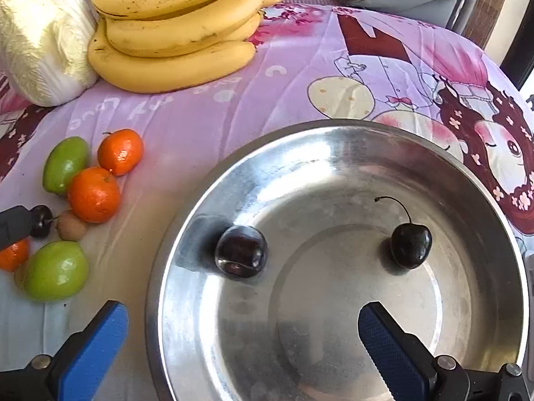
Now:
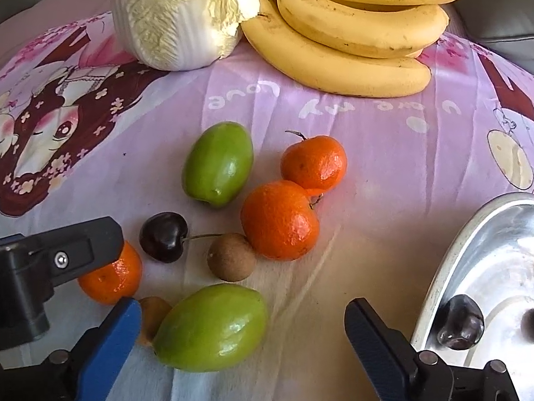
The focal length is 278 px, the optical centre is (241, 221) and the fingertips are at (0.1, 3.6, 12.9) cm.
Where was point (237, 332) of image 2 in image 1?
[67, 269]
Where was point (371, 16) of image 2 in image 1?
[174, 21]
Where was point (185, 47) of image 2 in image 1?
[54, 89]
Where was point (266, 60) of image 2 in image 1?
[108, 82]
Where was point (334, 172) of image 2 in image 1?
[127, 153]
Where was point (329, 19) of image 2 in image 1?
[138, 37]
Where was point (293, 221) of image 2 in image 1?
[90, 192]
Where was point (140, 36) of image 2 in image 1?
[25, 88]
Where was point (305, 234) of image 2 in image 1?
[102, 200]
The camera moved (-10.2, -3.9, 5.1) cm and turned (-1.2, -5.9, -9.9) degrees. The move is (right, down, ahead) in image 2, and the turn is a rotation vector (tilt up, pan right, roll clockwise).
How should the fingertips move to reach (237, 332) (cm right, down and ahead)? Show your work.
In image 1: (67, 269)
Lens distortion: too large to triangulate
Depth by eye ≈ 10.7 cm
Right of the camera ≈ -0.2 cm
Down from the camera ≈ 4.5 cm
From the fingertips = (right, down, depth) − fingertips = (-0.2, 4.5, 10.7) − (0.1, 3.6, 12.9) = (-0.3, 0.9, -2.2) cm
Between the fingers? yes
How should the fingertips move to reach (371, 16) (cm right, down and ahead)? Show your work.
In image 1: (174, 21)
Lens distortion: too large to triangulate
Depth by eye ≈ 14.3 cm
Right of the camera ≈ 9.4 cm
Down from the camera ≈ -14.7 cm
From the fingertips = (right, down, depth) − fingertips = (9.4, -14.7, 14.3) − (0.1, 3.6, 12.9) = (9.3, -18.3, 1.4) cm
Between the fingers? no
